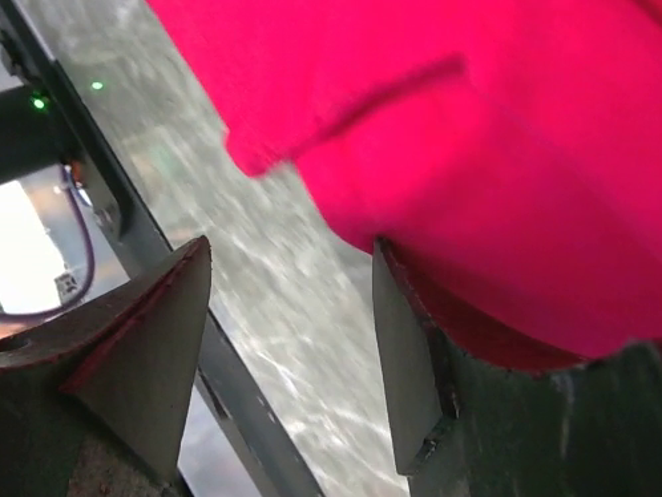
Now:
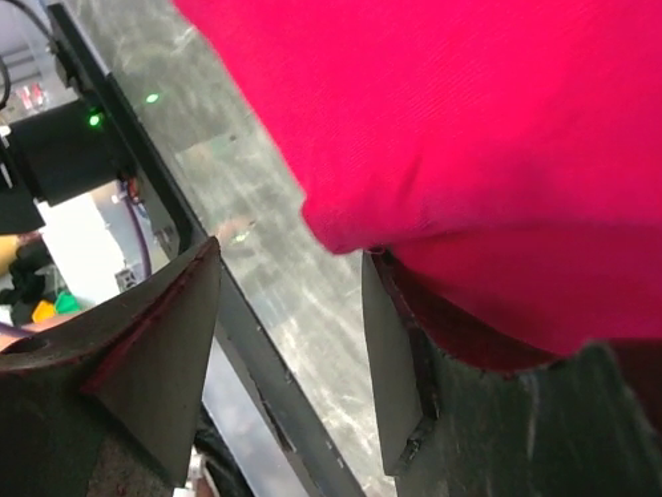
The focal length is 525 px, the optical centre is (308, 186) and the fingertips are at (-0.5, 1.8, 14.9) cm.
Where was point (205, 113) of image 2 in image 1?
[146, 82]
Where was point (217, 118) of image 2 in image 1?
[157, 86]
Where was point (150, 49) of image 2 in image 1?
[96, 30]
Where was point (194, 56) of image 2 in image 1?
[135, 26]
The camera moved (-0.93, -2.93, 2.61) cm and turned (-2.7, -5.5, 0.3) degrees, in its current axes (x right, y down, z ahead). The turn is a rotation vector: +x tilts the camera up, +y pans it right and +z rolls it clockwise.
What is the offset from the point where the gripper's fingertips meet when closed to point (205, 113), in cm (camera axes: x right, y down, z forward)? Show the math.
In image 1: (146, 82)
Lens distortion: small
Corrected for the turn = (146, 82) rotated by (2.7, 5.5, -0.3) degrees = (198, 60)
Shift in y = 60 - 113 = -53 px
Pixels from centre = 60 - 186 = -126 px
Depth = (focal length * move down - pixels from centre * move ahead) / shift = (525 * (-2.93) - (-126) * 2.61) / (-53) = (-1538.25 - (-328.86)) / (-53) = -1209.39 / (-53) = 22.8 cm
Right of the camera = (x - centre x) * depth / focal length = (205 - 308) * 22.8 / 525 = -4.5 cm
Down from the camera = (y - centre y) * depth / focal length = (113 - 186) * 22.8 / 525 = -3.2 cm
Offset = (right, down, depth) - fingertips = (-4.5, -3.2, 22.8) - (-0.5, 1.8, 14.9) = (-4.0, -5.0, 7.9) cm
Between the fingers? no
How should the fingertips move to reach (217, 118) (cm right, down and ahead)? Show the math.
In image 1: (157, 86)
Lens distortion: small
Corrected for the turn = (157, 86) rotated by (2.7, 5.5, -0.3) degrees = (208, 63)
Shift in y = 63 - 118 = -55 px
Pixels from centre = 63 - 186 = -123 px
Depth = (focal length * move down - pixels from centre * move ahead) / shift = (525 * (-2.93) - (-123) * 2.61) / (-55) = (-1538.25 - (-321.03)) / (-55) = -1217.22 / (-55) = 22.1 cm
Right of the camera = (x - centre x) * depth / focal length = (217 - 308) * 22.1 / 525 = -3.8 cm
Down from the camera = (y - centre y) * depth / focal length = (118 - 186) * 22.1 / 525 = -2.9 cm
Offset = (right, down, depth) - fingertips = (-3.8, -2.9, 22.1) - (-0.5, 1.8, 14.9) = (-3.3, -4.7, 7.2) cm
Between the fingers? no
